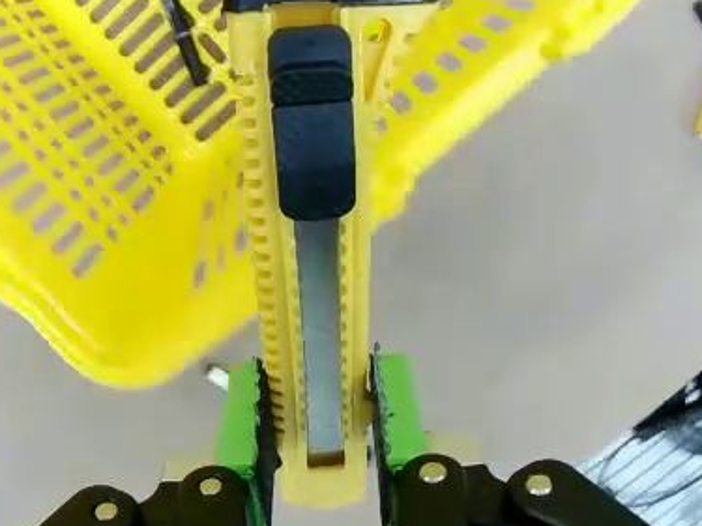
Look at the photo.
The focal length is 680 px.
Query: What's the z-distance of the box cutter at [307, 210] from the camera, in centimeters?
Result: 12.1 centimeters
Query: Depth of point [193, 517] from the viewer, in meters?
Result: 0.106 meters
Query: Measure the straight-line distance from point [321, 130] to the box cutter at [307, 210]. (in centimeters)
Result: 1.6 centimeters
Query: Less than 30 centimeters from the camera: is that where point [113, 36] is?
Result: no
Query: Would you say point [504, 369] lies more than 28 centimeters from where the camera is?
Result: yes
